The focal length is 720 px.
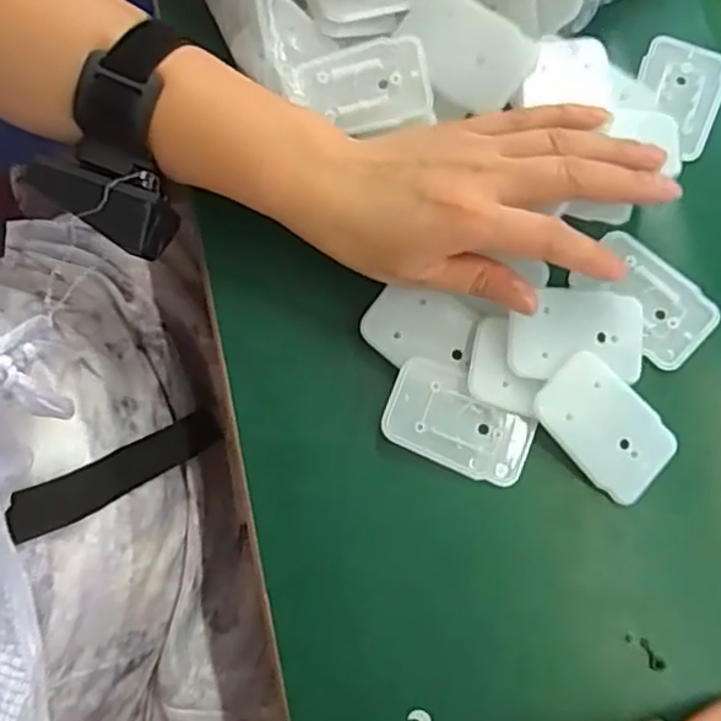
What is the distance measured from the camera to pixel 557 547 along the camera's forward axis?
0.333 m

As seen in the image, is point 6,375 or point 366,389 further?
point 366,389

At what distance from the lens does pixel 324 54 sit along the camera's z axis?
1.193 feet

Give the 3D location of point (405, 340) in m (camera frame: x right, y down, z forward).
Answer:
(0.022, -0.010, 0.346)

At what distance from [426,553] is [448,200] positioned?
16.1cm

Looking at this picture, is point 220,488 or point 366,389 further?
point 220,488

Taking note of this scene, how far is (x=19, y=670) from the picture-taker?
318mm

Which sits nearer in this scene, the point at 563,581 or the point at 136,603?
the point at 563,581

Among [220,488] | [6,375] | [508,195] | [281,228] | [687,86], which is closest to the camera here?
[6,375]

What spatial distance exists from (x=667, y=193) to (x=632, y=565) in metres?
0.170

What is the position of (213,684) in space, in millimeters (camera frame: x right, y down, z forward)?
(-84, 185, 410)

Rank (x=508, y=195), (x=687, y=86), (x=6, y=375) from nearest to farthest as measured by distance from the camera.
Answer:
(x=6, y=375) < (x=508, y=195) < (x=687, y=86)

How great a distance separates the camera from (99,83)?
1.023ft

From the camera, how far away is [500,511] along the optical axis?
1.100 ft

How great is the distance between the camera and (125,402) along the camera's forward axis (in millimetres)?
403

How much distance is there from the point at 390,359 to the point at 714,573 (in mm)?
180

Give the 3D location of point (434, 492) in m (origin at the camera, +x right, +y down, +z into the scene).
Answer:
(0.035, 0.062, 0.338)

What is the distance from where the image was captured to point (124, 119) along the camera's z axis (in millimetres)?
321

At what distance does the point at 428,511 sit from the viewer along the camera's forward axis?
0.337m

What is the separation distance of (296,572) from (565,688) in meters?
0.130

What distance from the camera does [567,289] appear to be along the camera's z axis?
13.37 inches

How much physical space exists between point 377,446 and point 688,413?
15.1 centimetres

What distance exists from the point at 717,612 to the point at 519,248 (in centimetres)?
19.1
